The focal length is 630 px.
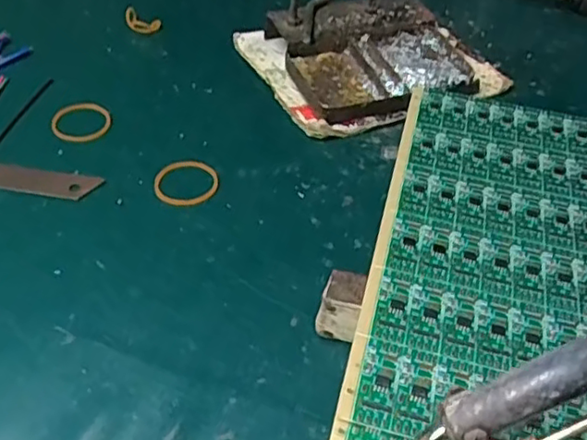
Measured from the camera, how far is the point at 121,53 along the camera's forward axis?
416 mm

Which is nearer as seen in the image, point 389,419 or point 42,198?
point 389,419

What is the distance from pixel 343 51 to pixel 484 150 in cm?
15.4

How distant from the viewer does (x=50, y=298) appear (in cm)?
27.9

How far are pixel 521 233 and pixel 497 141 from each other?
0.199 ft

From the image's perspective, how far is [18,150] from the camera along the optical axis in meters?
0.34

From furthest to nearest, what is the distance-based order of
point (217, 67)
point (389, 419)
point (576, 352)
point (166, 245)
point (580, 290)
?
point (217, 67), point (166, 245), point (580, 290), point (389, 419), point (576, 352)

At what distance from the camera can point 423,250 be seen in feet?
0.81

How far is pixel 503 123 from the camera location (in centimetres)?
31.0

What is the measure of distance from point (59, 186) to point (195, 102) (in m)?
0.10

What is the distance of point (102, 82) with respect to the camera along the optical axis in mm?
388

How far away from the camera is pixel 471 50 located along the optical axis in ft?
1.47

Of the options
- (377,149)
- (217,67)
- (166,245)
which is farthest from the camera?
(217,67)

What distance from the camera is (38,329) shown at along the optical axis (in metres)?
0.27

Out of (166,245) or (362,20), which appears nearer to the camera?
(166,245)

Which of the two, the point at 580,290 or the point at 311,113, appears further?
the point at 311,113

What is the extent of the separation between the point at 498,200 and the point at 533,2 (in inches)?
11.94

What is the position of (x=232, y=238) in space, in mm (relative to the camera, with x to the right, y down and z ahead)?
(-30, 9, 310)

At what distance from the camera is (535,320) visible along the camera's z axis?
0.23m

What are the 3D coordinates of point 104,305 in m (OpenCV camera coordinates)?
(-0.083, 0.038, 0.278)

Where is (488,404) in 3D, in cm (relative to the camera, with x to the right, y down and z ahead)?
(4.9, 4.6, 15.9)

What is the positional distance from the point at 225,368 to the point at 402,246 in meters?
0.09

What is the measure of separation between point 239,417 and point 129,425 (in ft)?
0.14
